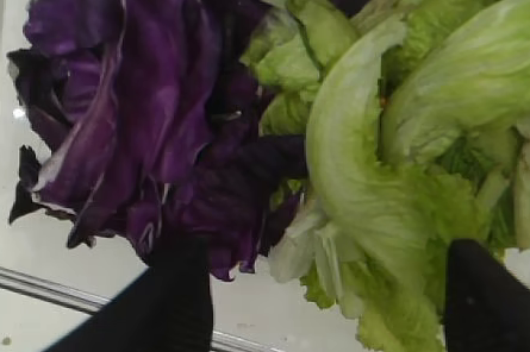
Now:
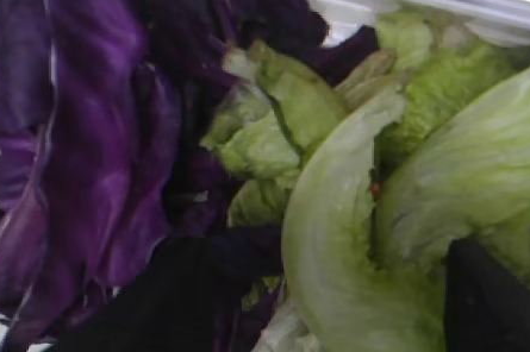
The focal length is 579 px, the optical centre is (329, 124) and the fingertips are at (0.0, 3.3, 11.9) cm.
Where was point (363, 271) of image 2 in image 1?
[371, 165]
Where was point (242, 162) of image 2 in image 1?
[273, 76]
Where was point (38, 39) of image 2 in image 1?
out of view
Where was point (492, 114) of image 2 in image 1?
[477, 34]
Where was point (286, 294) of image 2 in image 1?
[306, 196]
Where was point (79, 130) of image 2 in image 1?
[141, 48]
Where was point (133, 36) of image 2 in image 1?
out of view
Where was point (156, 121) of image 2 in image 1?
[201, 46]
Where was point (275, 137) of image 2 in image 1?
[300, 57]
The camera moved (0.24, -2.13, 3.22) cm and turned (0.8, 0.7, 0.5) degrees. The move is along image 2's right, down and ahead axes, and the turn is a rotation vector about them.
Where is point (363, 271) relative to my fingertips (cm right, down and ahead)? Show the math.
In image 1: (371, 165)
Lens distortion: small
With the camera's turn undone = (371, 165) rotated by (-0.8, -0.7, -0.5) degrees = (364, 173)
Disparity in y = 173 - 271 = -98 px
Pixels from centre = 173 - 124 = 49 px
Depth = (focal length × move down - pixels from centre × move ahead) / disparity = (579 × (-2.13) - 49 × 3.22) / (-98) = (-1233.27 - 157.78) / (-98) = -1391.05 / (-98) = 14.2 cm
Right of the camera = (x - centre x) × depth / focal length = (363 - 329) × 14.2 / 579 = 0.8 cm
Down from the camera = (y - centre y) × depth / focal length = (271 - 124) × 14.2 / 579 = 3.6 cm
From the fingertips = (right, down, depth) - fingertips = (0.8, 3.6, 14.2) - (0.0, 3.3, 11.9) = (0.8, 0.3, 2.3) cm
If I closed now, would that point be between the fingertips? no
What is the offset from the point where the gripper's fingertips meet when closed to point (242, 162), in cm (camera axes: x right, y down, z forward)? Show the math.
In image 1: (273, 76)
Lens distortion: small
With the camera's turn undone = (273, 76) rotated by (-0.8, -0.7, -0.5) degrees = (266, 85)
Disparity in y = 85 - 162 = -77 px
Pixels from centre = 85 - 124 = -39 px
Depth = (focal length × move down - pixels from centre × move ahead) / disparity = (579 × (-2.13) - (-39) × 3.22) / (-77) = (-1233.27 - (-125.58)) / (-77) = -1107.69 / (-77) = 14.4 cm
Right of the camera = (x - centre x) × depth / focal length = (242 - 329) × 14.4 / 579 = -2.2 cm
Down from the camera = (y - centre y) × depth / focal length = (162 - 124) × 14.4 / 579 = 0.9 cm
From the fingertips = (right, down, depth) - fingertips = (-2.2, 0.9, 14.4) - (0.0, 3.3, 11.9) = (-2.2, -2.4, 2.5) cm
If I closed now, would that point be between the fingertips? no
